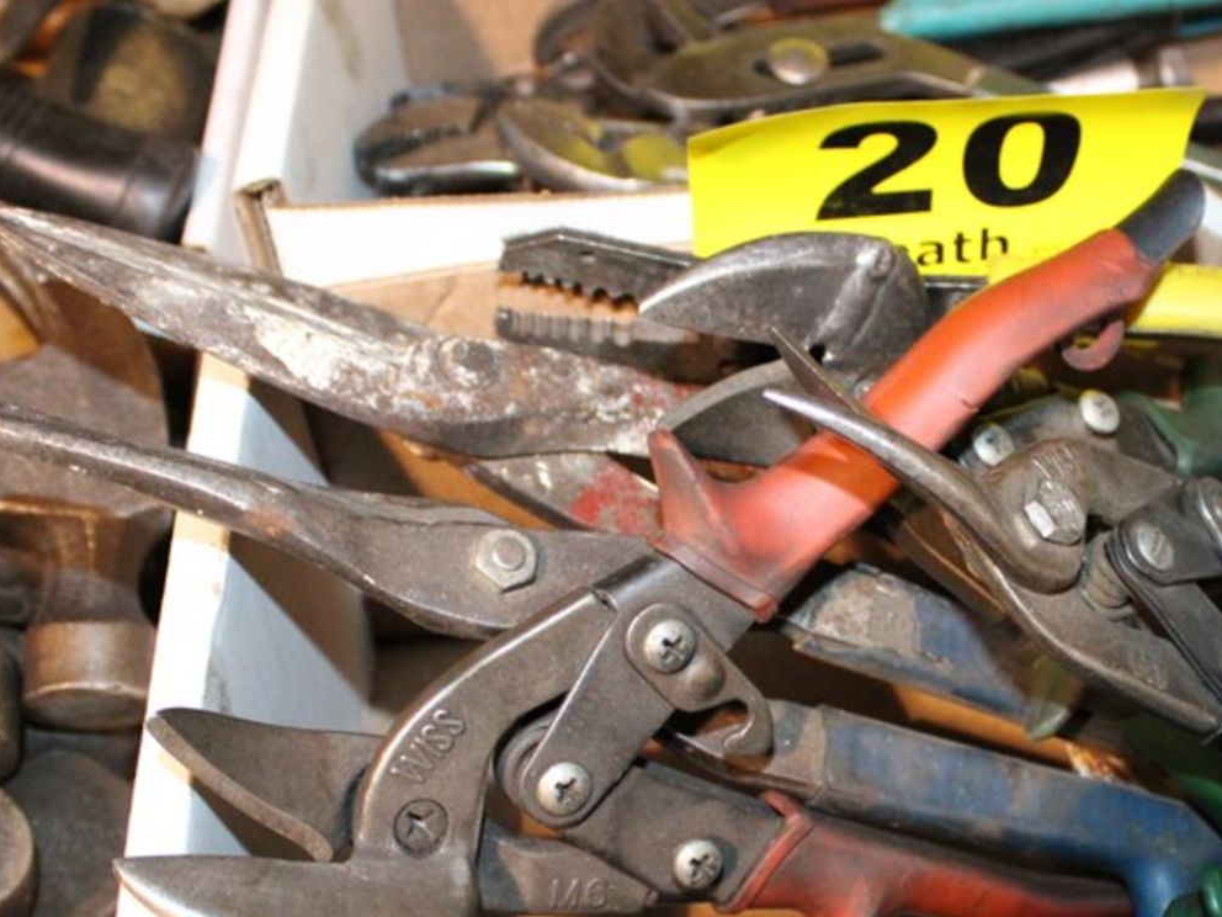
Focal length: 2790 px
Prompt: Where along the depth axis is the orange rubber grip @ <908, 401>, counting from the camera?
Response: 19.0 in.

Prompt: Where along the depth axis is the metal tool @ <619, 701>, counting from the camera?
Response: 18.6 in.

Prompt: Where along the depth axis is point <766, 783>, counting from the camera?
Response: 19.7 in.

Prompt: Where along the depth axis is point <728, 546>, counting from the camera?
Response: 18.5 in.

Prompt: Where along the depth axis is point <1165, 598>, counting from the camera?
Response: 19.6 in.

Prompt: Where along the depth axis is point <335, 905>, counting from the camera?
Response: 18.0 in.

